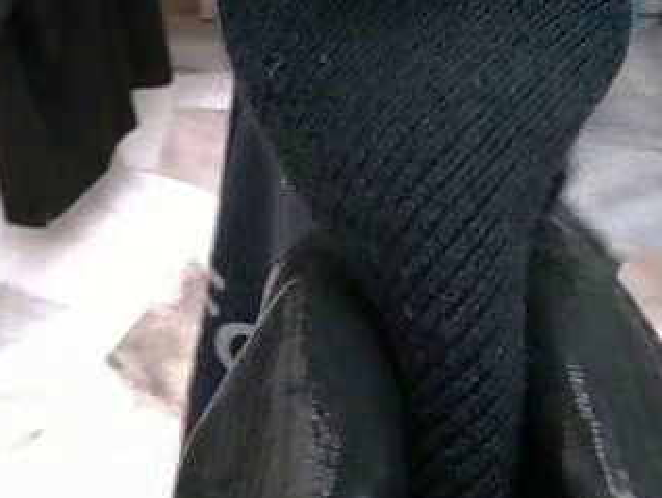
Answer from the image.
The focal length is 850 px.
far object the spot at pixel (117, 480) vs the spot at pixel (473, 267) - the spot at pixel (117, 480)
the spot at pixel (388, 219) depth from viewpoint - 6.6 cm
the spot at pixel (471, 261) depth (from camera) - 6.4 cm
the spot at pixel (117, 480) → the spot at pixel (513, 44) length - 87.9 cm
